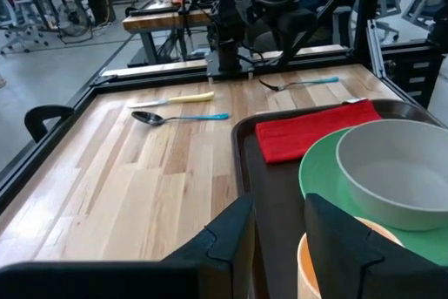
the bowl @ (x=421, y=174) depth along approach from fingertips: 26.4 centimeters
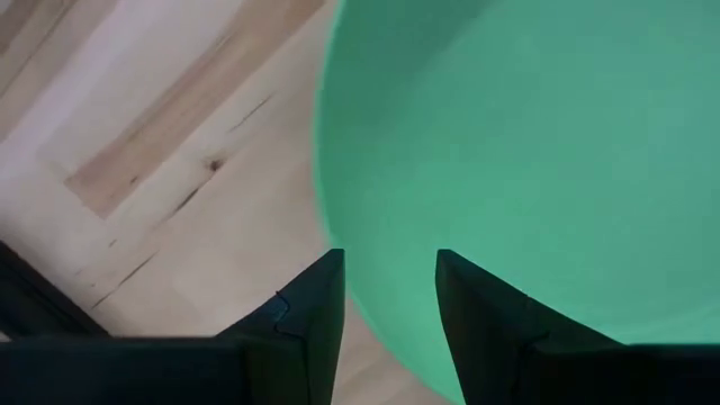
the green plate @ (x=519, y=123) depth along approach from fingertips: 5.9 centimeters
